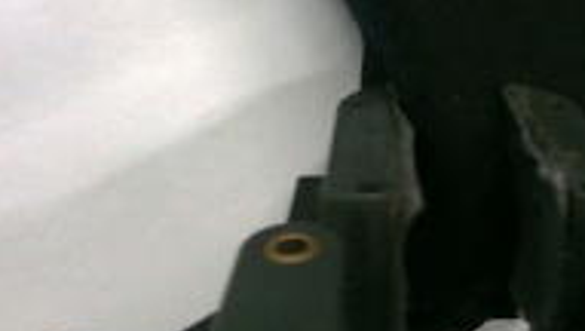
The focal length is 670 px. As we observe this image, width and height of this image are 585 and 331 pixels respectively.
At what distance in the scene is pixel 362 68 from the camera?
0.114 metres

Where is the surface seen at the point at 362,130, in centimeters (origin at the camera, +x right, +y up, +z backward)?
(0.9, 0.4, -8.3)

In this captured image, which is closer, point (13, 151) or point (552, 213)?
point (552, 213)

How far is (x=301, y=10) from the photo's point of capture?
11.6 centimetres

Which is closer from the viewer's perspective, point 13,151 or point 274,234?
point 274,234

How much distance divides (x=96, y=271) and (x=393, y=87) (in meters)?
0.050

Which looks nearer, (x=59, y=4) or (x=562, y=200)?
(x=562, y=200)

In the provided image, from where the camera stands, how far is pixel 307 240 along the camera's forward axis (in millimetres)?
67

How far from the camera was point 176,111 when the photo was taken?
0.355 ft

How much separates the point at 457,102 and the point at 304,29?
0.121ft

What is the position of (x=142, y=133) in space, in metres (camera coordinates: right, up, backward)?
(-0.022, 0.005, -0.107)

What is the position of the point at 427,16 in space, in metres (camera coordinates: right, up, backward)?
(0.019, 0.021, -0.089)

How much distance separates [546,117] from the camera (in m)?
0.081

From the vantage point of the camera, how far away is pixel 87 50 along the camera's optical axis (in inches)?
4.23

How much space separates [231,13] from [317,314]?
0.068 m

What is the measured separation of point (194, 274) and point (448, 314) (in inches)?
1.50

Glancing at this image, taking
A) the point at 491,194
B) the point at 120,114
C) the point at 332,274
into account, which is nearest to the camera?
the point at 332,274

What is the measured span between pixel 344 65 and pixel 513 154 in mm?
41

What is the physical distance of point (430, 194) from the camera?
87 mm

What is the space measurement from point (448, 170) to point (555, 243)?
2.1 cm

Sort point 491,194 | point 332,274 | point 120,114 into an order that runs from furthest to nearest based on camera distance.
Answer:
point 120,114 → point 491,194 → point 332,274

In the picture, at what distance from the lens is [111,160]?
105 millimetres

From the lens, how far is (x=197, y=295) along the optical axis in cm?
10.4
